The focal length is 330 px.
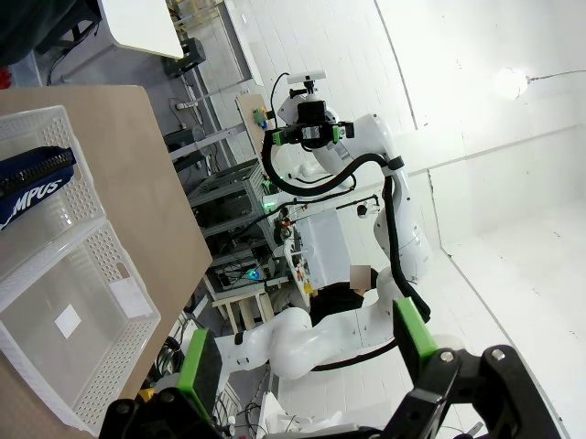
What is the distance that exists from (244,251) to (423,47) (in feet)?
9.57

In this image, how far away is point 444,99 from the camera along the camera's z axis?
3305 mm

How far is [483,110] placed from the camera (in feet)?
10.76

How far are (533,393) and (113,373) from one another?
0.57 m

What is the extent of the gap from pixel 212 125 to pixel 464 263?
3.32 metres

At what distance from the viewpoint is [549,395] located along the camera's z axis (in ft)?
5.11

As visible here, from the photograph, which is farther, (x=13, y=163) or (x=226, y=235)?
(x=226, y=235)

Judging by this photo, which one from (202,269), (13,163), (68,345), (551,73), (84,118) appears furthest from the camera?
(551,73)

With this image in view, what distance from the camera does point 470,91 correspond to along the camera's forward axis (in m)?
3.22

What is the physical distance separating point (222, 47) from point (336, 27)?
130.8cm

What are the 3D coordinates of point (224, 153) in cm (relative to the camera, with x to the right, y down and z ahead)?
(-71.8, -84.8, 372.2)

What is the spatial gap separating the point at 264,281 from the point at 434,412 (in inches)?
103.94

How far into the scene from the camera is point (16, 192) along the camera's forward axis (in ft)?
1.09

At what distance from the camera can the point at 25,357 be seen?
0.28 m

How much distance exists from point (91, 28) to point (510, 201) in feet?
15.32

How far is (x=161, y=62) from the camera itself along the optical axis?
284.1 centimetres

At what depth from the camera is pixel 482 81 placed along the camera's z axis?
3146 millimetres

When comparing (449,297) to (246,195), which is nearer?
(246,195)

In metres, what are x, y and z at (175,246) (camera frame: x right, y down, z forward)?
(-0.288, 0.051, 0.822)

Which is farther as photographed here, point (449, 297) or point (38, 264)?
point (449, 297)

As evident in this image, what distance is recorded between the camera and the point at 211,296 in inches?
105.10

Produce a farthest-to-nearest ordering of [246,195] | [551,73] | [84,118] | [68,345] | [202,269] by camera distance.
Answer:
[551,73]
[246,195]
[202,269]
[84,118]
[68,345]

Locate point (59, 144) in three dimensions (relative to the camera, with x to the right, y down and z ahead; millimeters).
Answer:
(-370, -134, 439)
